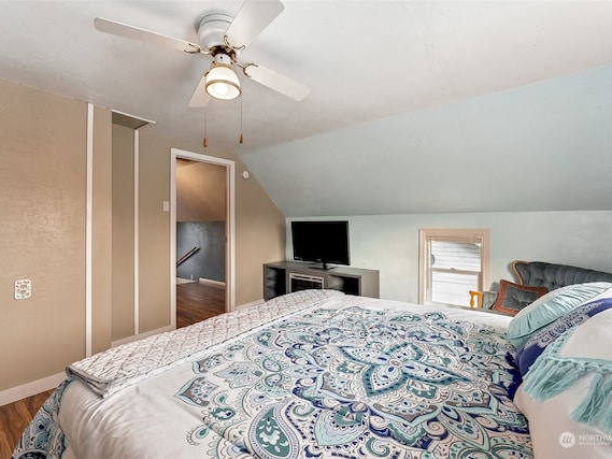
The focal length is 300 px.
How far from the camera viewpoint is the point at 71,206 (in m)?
2.33

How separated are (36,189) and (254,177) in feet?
8.77

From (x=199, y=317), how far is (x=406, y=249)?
2878 millimetres

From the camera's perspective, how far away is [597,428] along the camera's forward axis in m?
0.64

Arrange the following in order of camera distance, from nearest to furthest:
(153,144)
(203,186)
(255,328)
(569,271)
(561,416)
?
1. (561,416)
2. (255,328)
3. (569,271)
4. (153,144)
5. (203,186)

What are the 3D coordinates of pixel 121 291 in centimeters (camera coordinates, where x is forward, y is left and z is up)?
(303, 189, -64)

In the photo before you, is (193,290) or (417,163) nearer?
(417,163)

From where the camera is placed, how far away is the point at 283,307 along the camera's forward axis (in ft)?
6.64

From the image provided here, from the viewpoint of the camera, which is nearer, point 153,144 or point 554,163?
point 554,163

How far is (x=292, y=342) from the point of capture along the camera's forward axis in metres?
1.50

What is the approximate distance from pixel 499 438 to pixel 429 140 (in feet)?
8.36

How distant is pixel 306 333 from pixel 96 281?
1972mm

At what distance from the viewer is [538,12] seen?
147cm

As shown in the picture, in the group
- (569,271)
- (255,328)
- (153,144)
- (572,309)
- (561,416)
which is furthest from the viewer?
(153,144)

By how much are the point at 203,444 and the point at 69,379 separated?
81 cm

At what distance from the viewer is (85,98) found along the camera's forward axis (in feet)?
7.71

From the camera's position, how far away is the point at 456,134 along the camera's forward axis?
274 cm

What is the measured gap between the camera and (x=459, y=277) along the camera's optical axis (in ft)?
12.0

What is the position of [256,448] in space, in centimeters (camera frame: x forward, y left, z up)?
(80, 13, -58)

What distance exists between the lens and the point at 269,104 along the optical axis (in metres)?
2.53

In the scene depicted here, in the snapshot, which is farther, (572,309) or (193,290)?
(193,290)

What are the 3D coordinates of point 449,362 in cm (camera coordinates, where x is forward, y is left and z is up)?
(131, -60, -57)

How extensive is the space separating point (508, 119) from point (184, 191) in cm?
502
